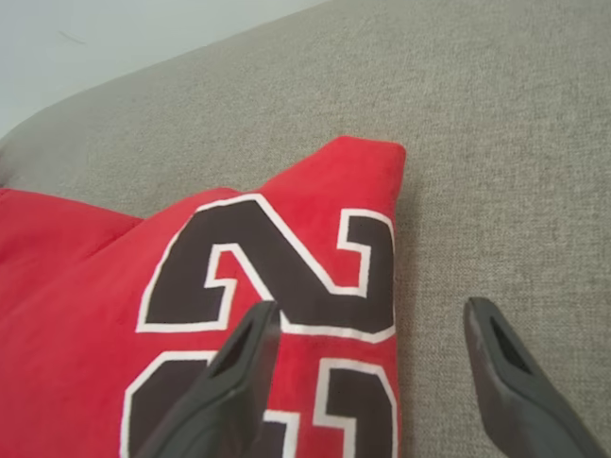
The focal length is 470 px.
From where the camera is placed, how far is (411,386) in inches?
5.12

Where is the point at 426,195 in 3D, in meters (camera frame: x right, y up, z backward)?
(0.044, 0.013, -0.168)

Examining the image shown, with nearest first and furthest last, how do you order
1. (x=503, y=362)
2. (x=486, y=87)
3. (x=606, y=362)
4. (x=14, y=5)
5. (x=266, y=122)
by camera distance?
(x=503, y=362)
(x=606, y=362)
(x=486, y=87)
(x=266, y=122)
(x=14, y=5)

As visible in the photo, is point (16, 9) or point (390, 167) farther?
point (16, 9)

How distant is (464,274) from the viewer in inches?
5.55

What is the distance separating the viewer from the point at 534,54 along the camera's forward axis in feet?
0.611

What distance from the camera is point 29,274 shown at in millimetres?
202

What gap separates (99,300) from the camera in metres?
0.162

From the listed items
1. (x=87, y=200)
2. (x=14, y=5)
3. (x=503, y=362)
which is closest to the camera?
(x=503, y=362)

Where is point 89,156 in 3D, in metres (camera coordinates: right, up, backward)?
(-0.150, 0.050, -0.358)

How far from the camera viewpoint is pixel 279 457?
108 millimetres

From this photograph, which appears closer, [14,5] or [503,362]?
[503,362]

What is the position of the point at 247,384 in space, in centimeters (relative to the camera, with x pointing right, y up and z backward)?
(-1.0, -2.8, -8.3)

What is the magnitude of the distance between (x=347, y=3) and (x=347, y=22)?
40mm

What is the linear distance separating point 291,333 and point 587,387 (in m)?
0.077

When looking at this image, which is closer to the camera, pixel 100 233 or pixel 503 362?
pixel 503 362

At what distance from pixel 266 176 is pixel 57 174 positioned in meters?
0.215

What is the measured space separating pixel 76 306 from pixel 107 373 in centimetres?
3.4

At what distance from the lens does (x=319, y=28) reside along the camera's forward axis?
316 mm

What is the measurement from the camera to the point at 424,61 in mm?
222

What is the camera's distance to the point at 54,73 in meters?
0.779

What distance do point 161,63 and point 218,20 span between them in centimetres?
18.6

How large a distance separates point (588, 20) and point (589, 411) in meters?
0.166
